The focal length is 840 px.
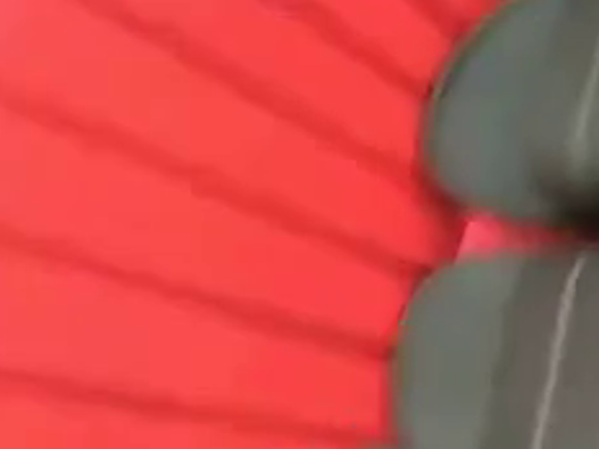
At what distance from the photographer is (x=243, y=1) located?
262mm

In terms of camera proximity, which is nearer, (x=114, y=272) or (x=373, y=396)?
(x=114, y=272)

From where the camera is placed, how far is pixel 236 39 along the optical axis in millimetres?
261

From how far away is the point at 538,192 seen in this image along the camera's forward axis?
0.259 meters

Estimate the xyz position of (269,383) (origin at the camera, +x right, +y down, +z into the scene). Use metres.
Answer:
(-0.009, 0.050, 0.270)

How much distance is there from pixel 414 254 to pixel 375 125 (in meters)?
0.049

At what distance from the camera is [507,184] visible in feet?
0.895

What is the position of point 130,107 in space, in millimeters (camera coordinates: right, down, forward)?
(-42, -30, 240)

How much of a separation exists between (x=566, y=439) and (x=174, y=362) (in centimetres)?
11.3

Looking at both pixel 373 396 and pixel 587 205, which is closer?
pixel 587 205

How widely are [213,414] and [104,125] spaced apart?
0.087 metres

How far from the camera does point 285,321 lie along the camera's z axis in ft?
0.899

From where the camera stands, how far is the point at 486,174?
0.921 feet

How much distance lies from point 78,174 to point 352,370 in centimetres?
11.4

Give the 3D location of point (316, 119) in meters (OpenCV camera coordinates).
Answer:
(0.007, -0.034, 0.283)

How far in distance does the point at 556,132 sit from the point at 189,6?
0.109 metres

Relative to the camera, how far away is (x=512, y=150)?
266mm

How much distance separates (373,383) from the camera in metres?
0.300

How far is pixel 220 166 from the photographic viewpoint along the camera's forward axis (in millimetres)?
259

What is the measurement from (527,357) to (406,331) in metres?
0.070

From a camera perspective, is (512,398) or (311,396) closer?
(512,398)
